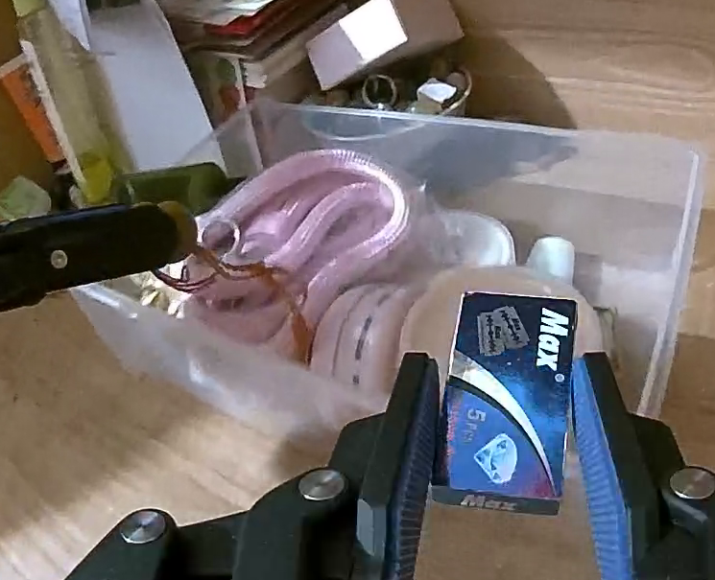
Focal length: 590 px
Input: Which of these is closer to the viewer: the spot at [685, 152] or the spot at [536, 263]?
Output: the spot at [685, 152]
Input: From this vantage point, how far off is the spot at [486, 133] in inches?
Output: 10.5 inches
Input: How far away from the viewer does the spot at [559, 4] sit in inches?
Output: 12.3 inches
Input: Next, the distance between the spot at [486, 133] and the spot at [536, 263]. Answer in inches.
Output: 2.7 inches
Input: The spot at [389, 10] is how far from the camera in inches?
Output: 11.9 inches
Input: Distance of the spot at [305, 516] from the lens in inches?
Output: 3.1 inches
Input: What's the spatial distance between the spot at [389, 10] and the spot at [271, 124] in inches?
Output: 3.8 inches
